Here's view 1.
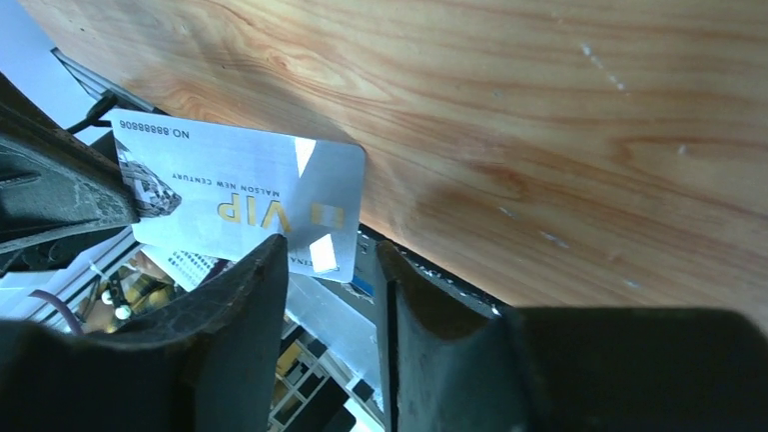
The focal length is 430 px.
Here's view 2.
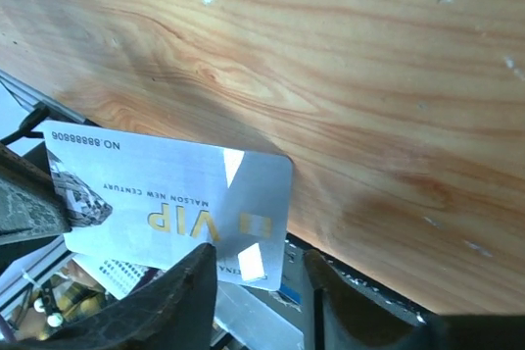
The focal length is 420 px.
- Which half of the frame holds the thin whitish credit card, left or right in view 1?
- Left
